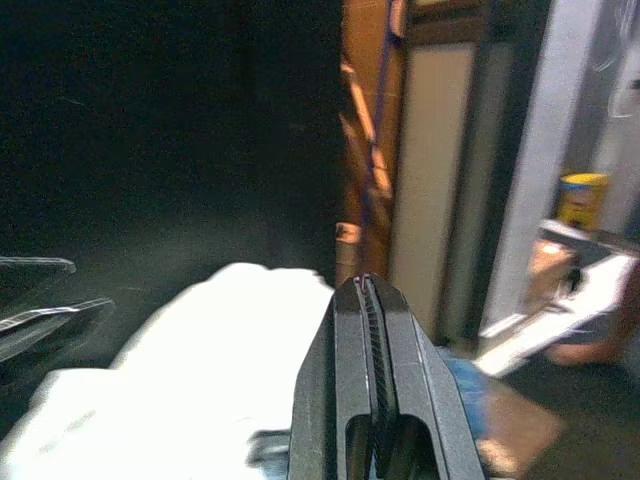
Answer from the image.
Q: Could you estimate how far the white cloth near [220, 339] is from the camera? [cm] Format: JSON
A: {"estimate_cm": 30.2}
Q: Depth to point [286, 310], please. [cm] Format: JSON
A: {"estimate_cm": 33.3}
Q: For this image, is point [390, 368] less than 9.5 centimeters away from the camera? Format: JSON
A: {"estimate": true}
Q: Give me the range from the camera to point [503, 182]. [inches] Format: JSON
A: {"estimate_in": 38.7}
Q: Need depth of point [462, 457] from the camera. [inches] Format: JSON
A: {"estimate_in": 2.4}
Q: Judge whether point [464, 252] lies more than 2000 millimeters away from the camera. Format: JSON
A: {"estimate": false}
